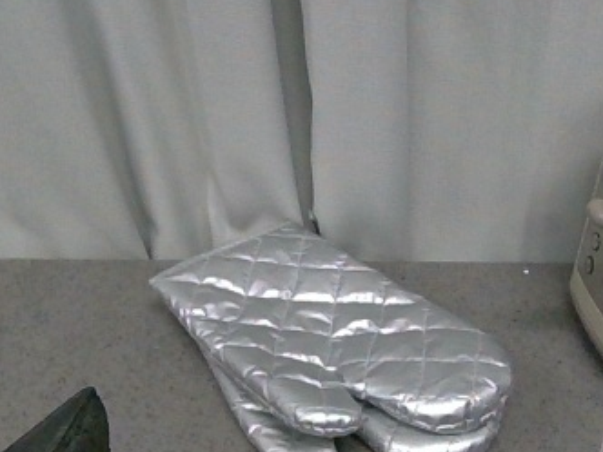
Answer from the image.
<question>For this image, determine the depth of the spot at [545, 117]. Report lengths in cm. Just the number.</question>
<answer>59.5</answer>
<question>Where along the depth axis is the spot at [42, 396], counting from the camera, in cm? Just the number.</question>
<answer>51.7</answer>
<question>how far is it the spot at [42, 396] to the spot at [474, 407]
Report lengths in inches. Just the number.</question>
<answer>11.9</answer>
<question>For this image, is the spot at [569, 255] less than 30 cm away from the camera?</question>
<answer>No</answer>
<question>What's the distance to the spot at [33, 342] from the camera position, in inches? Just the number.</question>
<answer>22.5</answer>
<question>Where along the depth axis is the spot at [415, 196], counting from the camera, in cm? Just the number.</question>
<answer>64.5</answer>
